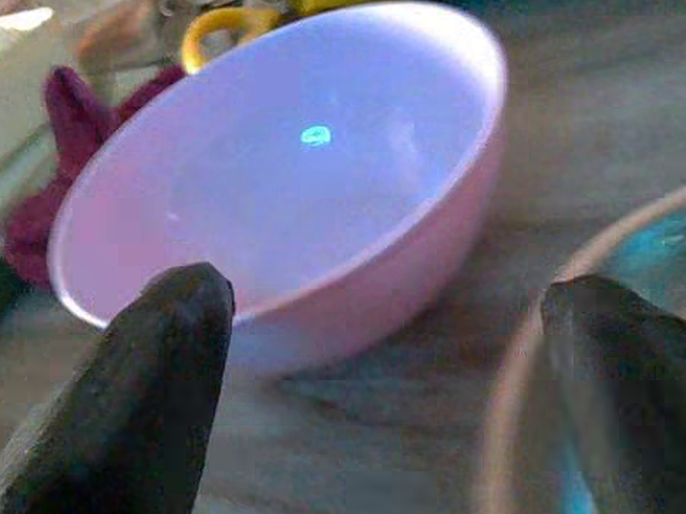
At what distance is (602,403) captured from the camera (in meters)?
0.078

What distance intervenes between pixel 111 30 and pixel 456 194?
39.3cm

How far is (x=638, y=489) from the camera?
0.070 m

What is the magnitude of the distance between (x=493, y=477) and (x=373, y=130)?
0.419 feet

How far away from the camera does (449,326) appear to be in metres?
0.158

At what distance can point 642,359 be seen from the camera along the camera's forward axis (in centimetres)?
7.1

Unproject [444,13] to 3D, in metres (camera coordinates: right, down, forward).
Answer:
(0.029, -0.071, 0.166)

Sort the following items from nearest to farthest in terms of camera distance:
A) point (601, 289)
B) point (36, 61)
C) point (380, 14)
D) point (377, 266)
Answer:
point (601, 289) → point (377, 266) → point (380, 14) → point (36, 61)

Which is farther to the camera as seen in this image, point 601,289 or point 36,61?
point 36,61

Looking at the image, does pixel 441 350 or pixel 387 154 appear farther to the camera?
pixel 387 154

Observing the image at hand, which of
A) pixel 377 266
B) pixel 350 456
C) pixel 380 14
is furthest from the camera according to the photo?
pixel 380 14

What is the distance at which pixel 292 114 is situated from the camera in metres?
0.217

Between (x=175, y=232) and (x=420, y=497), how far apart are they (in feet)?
0.401

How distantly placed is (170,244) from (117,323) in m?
0.129

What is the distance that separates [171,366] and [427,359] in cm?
9.5

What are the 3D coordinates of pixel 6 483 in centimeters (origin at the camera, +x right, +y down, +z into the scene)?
(-3.3, 2.2, 5.6)

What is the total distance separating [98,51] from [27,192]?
0.170m

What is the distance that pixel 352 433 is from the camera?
15.0cm

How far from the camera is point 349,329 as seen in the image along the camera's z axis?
13.9 cm

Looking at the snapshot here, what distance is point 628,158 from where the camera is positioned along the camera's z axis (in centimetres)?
17.5

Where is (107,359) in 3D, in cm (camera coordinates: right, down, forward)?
(-2.8, 1.2, 6.7)

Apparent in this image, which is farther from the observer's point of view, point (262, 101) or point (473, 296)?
point (262, 101)

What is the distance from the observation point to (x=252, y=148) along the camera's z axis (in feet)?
0.712
